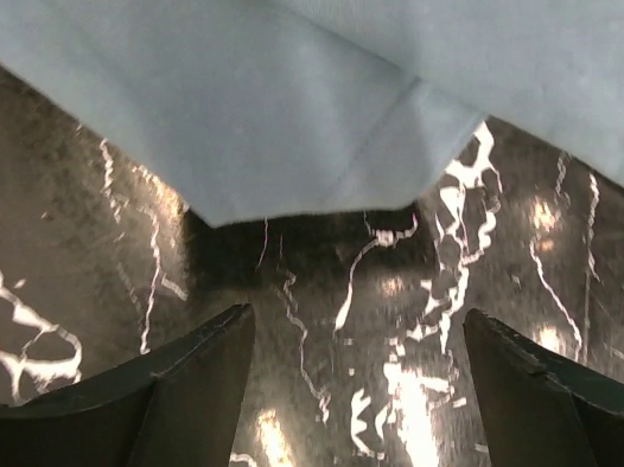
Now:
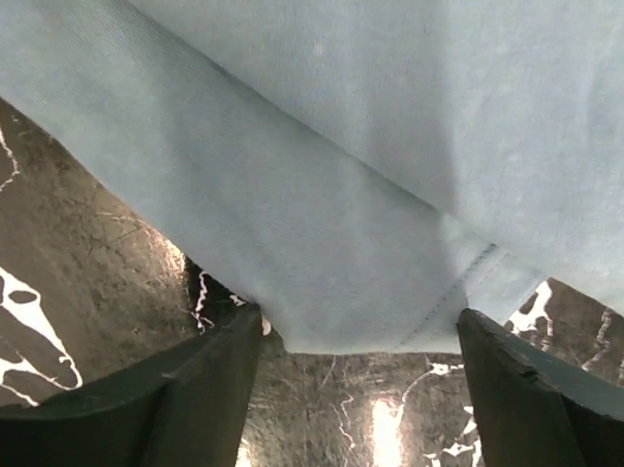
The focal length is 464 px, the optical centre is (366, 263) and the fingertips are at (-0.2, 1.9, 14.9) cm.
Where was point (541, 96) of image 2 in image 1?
out of view
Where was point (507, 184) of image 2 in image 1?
out of view
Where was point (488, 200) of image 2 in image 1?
[393, 13]
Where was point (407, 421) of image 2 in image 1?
[359, 301]
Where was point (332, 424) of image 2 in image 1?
[279, 311]
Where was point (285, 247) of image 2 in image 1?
[179, 97]
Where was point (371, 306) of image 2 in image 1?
[287, 158]
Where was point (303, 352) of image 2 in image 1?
[226, 224]
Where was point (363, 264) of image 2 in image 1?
[272, 110]
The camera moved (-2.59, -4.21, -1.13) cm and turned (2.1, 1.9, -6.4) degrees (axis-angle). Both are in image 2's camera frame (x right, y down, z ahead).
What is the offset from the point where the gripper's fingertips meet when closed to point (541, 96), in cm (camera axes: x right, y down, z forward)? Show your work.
Match in image 1: out of view, so can't triangulate
Estimated depth ≈ 13.2 cm
Right of the camera = (x - centre x) × depth / focal length = (541 - 366) × 13.2 / 464 = 5.0 cm
Down from the camera = (y - centre y) × depth / focal length = (96 - 263) × 13.2 / 464 = -4.8 cm
From the fingertips = (right, down, depth) - fingertips = (5.0, -4.8, 13.2) - (-0.2, 1.9, 14.9) = (5.2, -6.7, -1.7) cm
Would closing now pinch that exact spot? no
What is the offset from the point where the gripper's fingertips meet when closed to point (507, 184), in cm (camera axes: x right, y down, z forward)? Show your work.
Match in image 1: out of view, so can't triangulate
Estimated depth ≈ 13.7 cm
Right of the camera = (x - centre x) × depth / focal length = (507 - 366) × 13.7 / 464 = 4.2 cm
Down from the camera = (y - centre y) × depth / focal length = (184 - 263) × 13.7 / 464 = -2.3 cm
From the fingertips = (right, down, depth) - fingertips = (4.2, -2.3, 13.7) - (-0.2, 1.9, 14.9) = (4.4, -4.2, -1.2) cm
Would closing now pinch that exact spot? no
